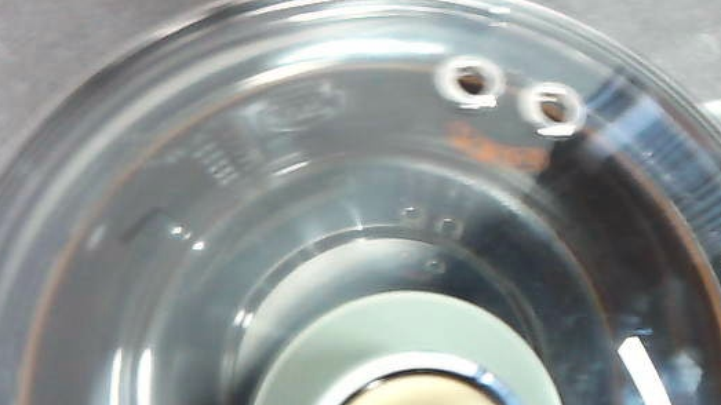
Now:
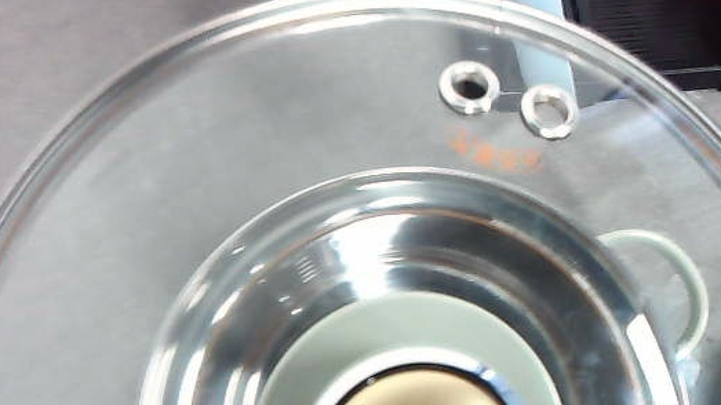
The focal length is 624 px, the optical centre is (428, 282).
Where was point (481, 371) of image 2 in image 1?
moved
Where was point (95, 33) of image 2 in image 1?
out of view
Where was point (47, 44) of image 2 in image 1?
out of view
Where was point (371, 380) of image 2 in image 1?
moved
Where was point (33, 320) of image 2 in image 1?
out of view
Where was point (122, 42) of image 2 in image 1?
out of view
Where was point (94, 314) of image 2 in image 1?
out of view
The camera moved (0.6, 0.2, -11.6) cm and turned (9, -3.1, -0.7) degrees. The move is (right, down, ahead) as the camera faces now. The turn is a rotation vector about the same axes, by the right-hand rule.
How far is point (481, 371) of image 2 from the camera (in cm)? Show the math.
In image 1: it moved, so can't triangulate
Depth by eye ≈ 11.7 cm
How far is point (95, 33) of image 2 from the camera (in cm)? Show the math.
In image 1: out of view, so can't triangulate
Depth by eye ≈ 46.3 cm
